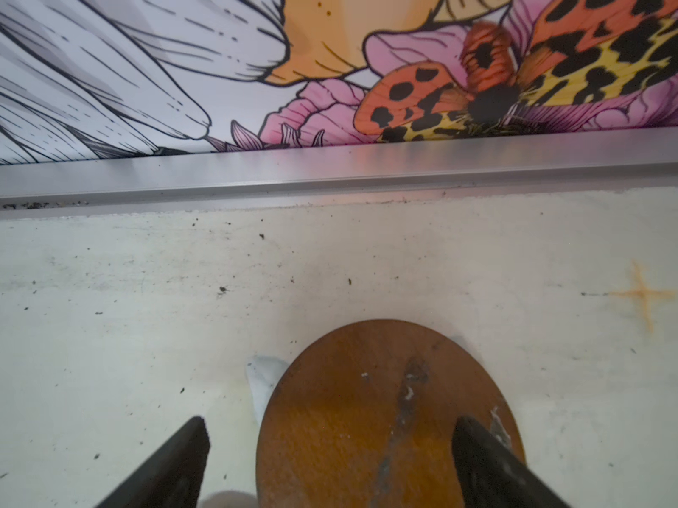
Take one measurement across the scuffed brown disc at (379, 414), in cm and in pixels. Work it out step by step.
Physical size ≈ 10.4 cm
Opposite edges: (264, 414), (511, 414)
Size in pixels = 511 - 264 = 247 px
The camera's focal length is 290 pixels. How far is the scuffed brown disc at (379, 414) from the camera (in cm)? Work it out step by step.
Distance from the camera = focal length · physical size / size in pixels = 290 · 10.4 / 247 = 12.2 cm
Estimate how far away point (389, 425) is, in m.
0.121
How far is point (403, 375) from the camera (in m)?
0.124
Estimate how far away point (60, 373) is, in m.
0.142
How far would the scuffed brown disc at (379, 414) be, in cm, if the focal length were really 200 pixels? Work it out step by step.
Distance from the camera = focal length · physical size / size in pixels = 200 · 10.4 / 247 = 8.4 cm
